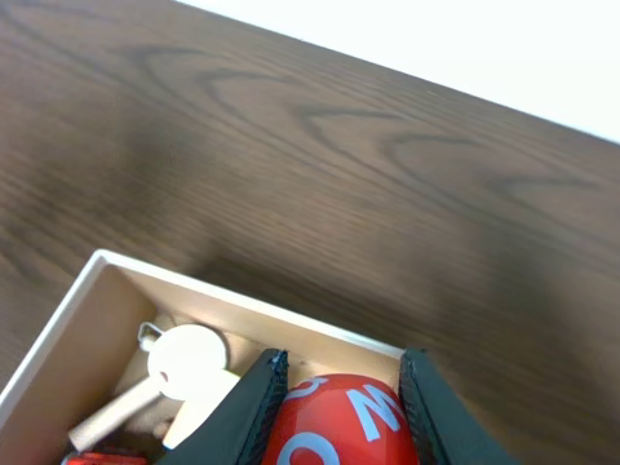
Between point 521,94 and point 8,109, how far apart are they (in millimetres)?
507

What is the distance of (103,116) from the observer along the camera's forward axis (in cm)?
42.1

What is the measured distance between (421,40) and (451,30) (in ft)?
0.105

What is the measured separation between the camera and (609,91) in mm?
361

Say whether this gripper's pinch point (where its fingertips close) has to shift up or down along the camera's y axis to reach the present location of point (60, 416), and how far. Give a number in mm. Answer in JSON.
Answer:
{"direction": "down", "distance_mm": 69}

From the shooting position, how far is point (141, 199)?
0.377 metres

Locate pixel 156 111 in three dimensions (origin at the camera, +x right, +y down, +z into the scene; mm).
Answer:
(-150, -119, 424)

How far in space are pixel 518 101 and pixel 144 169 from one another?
37.3 centimetres

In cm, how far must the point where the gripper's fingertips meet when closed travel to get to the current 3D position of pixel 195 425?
18.0

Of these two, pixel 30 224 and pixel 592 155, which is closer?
pixel 30 224

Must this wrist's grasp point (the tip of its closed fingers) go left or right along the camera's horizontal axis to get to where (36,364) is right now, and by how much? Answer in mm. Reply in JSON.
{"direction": "left", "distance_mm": 141}

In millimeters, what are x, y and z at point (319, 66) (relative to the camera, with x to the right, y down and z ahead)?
(11, -180, 453)

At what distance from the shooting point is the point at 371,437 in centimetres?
7.2

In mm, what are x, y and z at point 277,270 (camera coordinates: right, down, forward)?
(-26, 31, 344)

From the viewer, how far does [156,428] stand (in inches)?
11.17

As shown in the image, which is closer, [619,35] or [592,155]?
[619,35]

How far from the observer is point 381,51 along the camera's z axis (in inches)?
17.25

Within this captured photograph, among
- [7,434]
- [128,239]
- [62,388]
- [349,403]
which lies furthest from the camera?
[128,239]

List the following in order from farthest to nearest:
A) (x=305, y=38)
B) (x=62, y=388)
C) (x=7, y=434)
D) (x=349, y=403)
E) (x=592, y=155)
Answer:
(x=305, y=38) → (x=592, y=155) → (x=62, y=388) → (x=7, y=434) → (x=349, y=403)

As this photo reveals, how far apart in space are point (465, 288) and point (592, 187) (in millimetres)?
172

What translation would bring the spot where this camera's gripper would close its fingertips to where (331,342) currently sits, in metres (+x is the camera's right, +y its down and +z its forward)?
(0.006, 0.027, 0.139)

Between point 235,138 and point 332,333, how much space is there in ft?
0.816

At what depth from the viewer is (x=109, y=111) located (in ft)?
1.391

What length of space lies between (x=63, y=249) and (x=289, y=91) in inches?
10.05

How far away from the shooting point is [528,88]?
15.61 inches

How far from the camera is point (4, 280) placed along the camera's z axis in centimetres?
34.3
